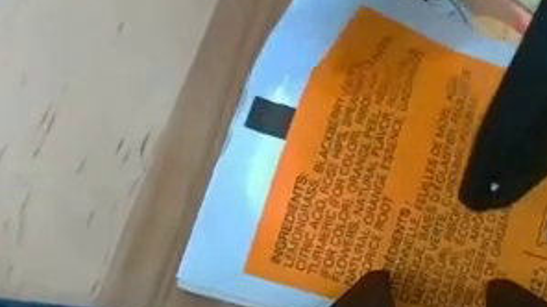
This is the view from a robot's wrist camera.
Question: Work out how far the surface at (414, 235) is from the camera's viewpoint.
Answer: 10.6 centimeters

Question: Estimate the distance that separates the surface at (180, 283) and the surface at (342, 141).
Answer: 3.8 centimeters

Question: How much distance separates the camera from the surface at (180, 283)?
Answer: 10.0 centimeters

